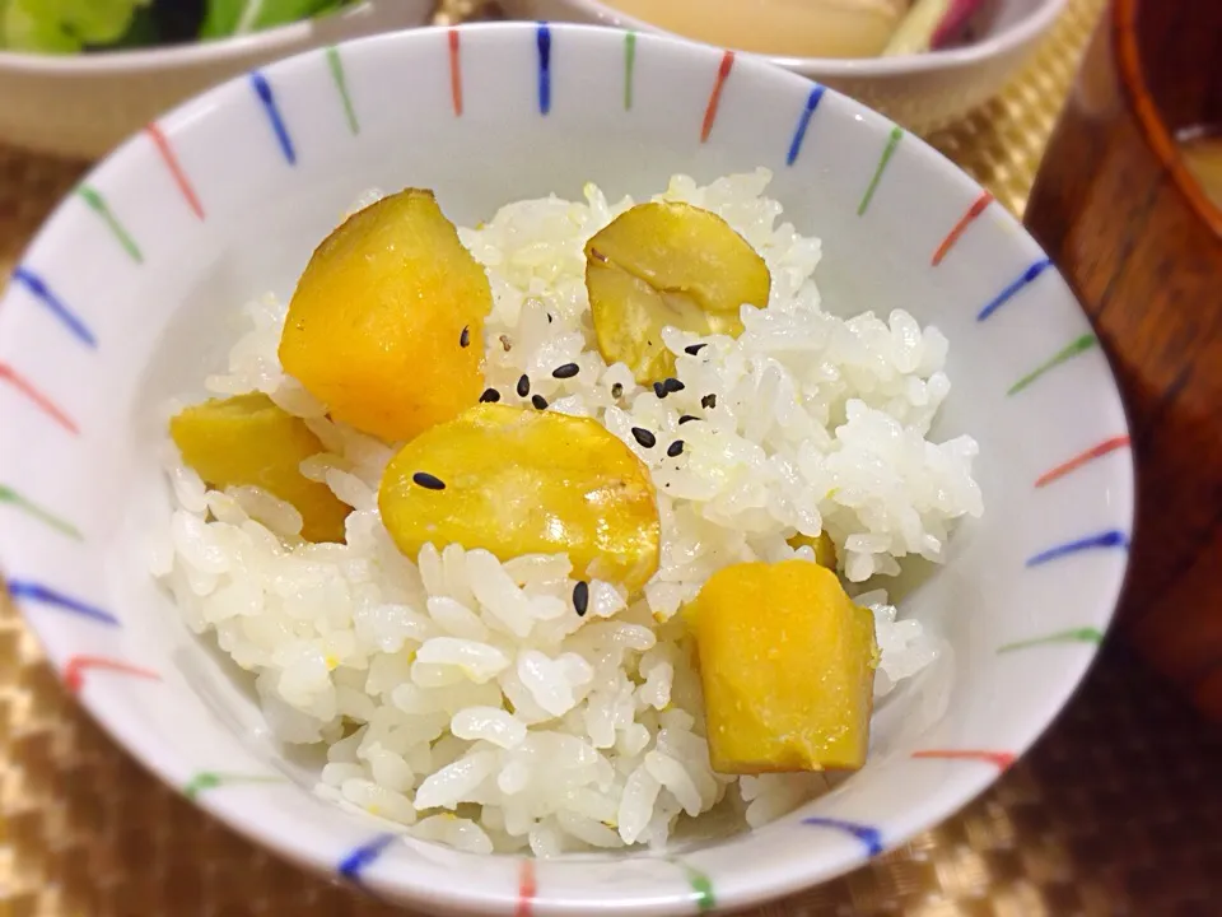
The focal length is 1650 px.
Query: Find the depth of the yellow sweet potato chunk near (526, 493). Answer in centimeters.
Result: 16.4 centimeters
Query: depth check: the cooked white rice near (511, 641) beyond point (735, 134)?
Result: No
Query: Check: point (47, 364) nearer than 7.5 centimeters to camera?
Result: No
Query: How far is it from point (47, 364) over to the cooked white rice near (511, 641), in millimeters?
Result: 53 millimeters
